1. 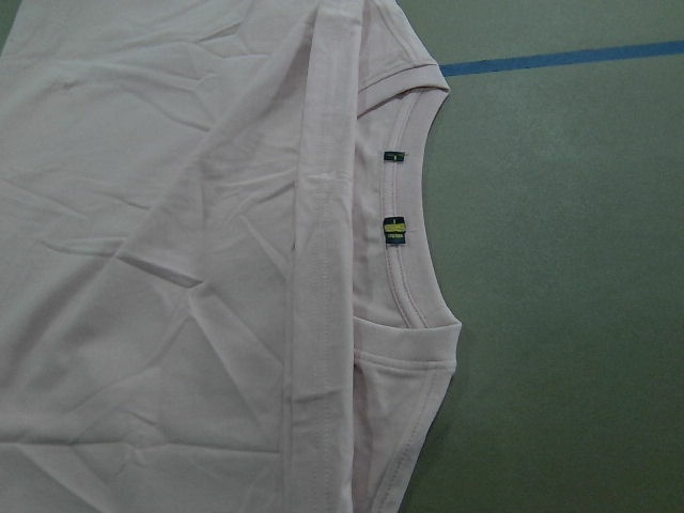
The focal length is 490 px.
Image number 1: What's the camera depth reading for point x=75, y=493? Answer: 9.8 inches, roughly.
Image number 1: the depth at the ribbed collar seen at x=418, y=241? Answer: Its depth is about 10.8 inches.
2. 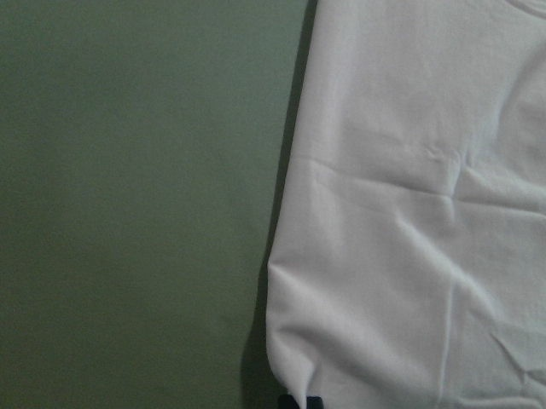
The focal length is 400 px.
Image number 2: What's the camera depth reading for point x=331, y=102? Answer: It's 7.0 inches away.
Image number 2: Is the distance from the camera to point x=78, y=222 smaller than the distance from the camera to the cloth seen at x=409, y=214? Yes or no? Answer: Yes.
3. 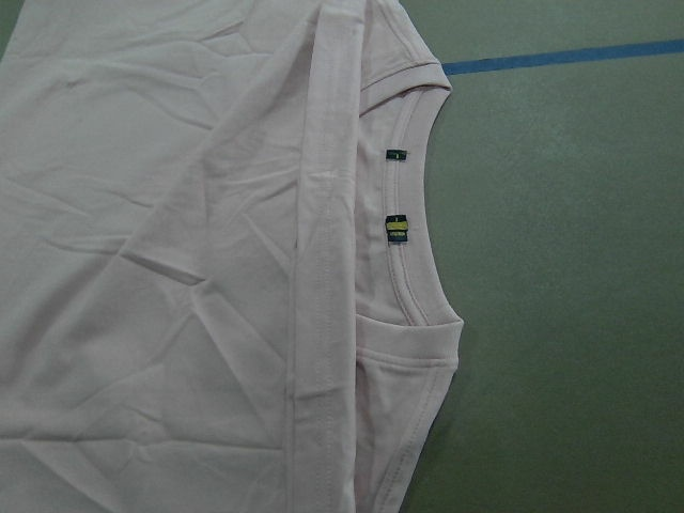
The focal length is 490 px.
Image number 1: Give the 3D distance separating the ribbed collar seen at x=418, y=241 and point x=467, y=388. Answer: 3.3 inches
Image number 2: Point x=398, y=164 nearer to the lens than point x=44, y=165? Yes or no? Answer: No.
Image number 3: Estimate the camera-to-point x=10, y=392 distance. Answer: 10.9 inches, roughly.
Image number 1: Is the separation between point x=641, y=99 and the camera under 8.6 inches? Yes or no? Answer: No.
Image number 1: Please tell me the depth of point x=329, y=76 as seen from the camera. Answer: It's roughly 12.8 inches from the lens.
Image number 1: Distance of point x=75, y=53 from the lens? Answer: Roughly 15.1 inches.
